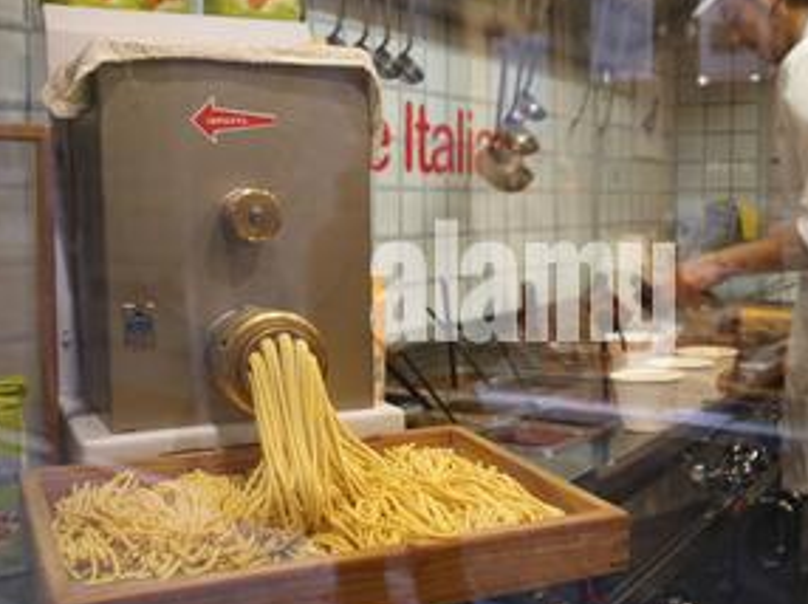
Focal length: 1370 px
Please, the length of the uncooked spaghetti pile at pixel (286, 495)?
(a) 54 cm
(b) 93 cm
a
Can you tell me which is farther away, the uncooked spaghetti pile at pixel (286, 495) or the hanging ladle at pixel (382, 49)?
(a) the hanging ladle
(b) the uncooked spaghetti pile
a
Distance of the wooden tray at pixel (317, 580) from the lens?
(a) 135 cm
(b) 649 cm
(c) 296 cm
a
